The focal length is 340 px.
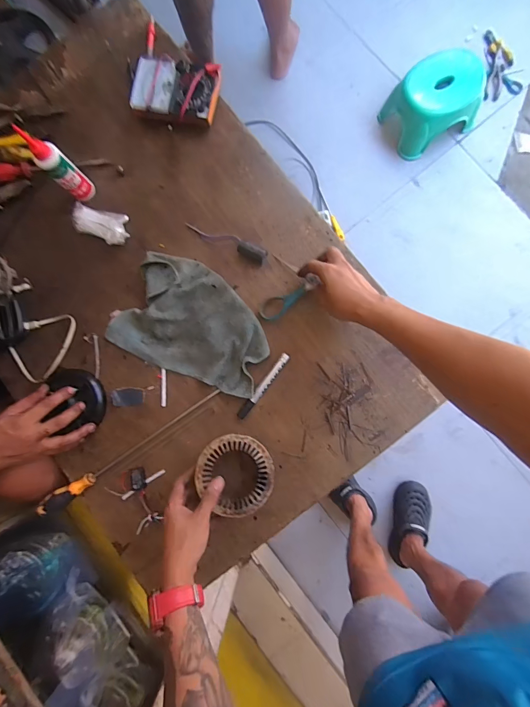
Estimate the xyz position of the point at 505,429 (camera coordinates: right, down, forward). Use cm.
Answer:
(20.7, 6.5, 29.5)

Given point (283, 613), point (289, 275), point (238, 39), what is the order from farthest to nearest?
point (238, 39) → point (283, 613) → point (289, 275)

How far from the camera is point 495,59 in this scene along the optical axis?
132.3 centimetres

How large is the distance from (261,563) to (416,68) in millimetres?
1705

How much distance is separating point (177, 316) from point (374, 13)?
66.28 inches

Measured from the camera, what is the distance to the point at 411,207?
1281mm

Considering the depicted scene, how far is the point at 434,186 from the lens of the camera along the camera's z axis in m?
1.281

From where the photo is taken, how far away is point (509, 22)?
1345 millimetres

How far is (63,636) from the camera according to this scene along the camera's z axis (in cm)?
63.5

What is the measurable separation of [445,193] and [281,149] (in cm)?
63.9

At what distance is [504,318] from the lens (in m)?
1.224

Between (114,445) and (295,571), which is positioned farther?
(295,571)

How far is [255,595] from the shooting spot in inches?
41.43

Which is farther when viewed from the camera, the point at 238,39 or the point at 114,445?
the point at 238,39

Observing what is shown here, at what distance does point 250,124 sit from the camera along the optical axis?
4.378 feet

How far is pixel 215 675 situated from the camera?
37.2 cm

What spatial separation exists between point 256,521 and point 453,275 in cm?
114.4

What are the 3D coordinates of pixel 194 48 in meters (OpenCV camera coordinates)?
(-0.244, -1.060, 1.192)

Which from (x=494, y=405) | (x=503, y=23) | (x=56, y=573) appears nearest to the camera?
(x=494, y=405)

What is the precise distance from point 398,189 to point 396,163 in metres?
0.106

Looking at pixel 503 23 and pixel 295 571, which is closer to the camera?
pixel 295 571

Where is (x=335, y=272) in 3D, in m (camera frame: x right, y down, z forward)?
(0.101, -0.116, 0.490)

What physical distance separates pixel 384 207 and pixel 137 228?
0.994 metres
